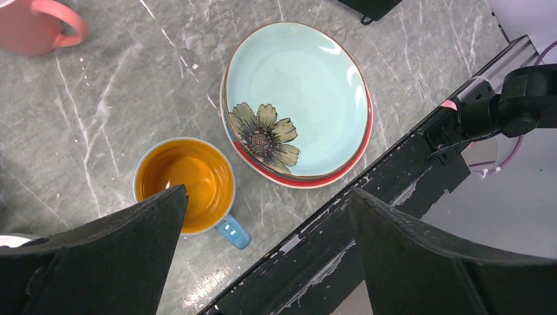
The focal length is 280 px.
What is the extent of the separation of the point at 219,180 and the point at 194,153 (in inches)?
1.33

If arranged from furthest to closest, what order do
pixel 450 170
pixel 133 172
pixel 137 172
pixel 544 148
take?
pixel 544 148, pixel 450 170, pixel 133 172, pixel 137 172

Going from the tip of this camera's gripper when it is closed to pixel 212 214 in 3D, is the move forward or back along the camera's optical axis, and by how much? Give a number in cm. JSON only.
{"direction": "forward", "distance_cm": 10.5}

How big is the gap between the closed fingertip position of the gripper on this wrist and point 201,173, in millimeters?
141

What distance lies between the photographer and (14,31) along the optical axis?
0.835ft

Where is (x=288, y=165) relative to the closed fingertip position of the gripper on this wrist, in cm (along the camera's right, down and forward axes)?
(1.9, -1.0, 19.5)

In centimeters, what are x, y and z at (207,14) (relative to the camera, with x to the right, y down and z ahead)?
(-9.5, -19.8, 38.3)

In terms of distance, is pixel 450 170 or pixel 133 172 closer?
pixel 133 172

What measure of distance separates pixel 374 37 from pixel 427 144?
20.2 centimetres

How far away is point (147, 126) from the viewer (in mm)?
343

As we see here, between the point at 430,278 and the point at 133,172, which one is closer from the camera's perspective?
the point at 430,278

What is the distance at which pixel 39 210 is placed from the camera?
0.979 feet

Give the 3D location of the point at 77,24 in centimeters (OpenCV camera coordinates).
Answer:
(-18.3, -12.3, 25.6)

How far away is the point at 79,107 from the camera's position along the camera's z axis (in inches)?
12.63

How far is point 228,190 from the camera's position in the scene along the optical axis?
25.7 centimetres

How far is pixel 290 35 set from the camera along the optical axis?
0.363m

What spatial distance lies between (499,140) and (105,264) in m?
0.663

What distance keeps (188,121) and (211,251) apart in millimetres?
165

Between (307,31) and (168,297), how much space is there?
0.371 metres

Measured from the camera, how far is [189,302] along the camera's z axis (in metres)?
0.337

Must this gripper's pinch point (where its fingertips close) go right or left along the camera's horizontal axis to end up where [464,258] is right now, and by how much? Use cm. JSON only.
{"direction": "right", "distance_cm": 4.5}

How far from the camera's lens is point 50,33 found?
28.6 cm

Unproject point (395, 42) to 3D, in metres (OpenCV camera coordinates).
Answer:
(0.202, -0.201, 0.485)

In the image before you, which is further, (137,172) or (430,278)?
(137,172)

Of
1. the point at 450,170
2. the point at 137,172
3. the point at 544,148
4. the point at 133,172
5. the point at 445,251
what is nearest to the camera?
the point at 445,251

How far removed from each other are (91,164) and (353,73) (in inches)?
13.59

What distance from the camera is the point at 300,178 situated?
34.4 centimetres
